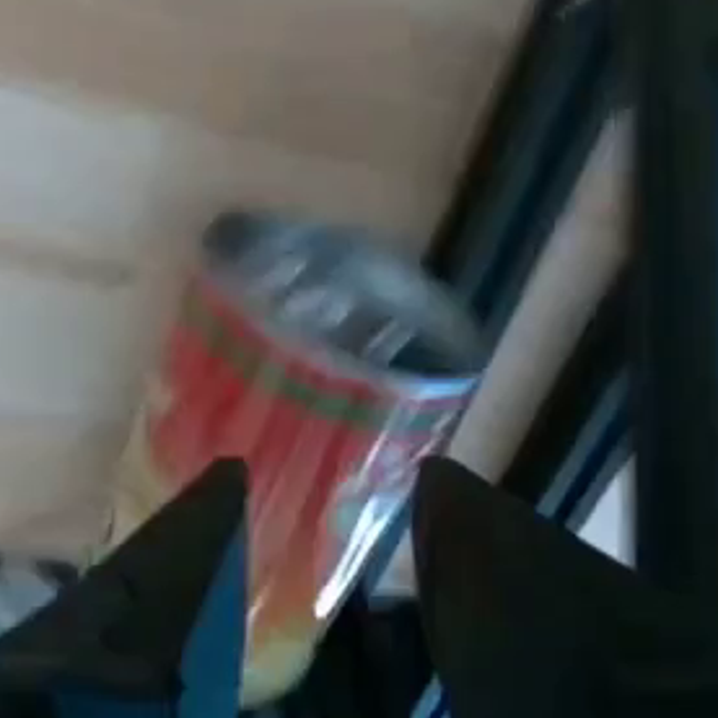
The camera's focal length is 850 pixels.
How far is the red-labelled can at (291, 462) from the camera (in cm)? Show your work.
True span: about 6.3 cm
Opposite edges: (154, 387), (397, 521)
Span in the image = sqrt((397 - 154)^2 + (521 - 387)^2) = 277 px
Depth = focal length * true span / span in the image = 850 * 6.3 / 277 = 19.3 cm
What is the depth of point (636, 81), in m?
0.143
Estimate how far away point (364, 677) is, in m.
0.236
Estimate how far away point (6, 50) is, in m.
0.182
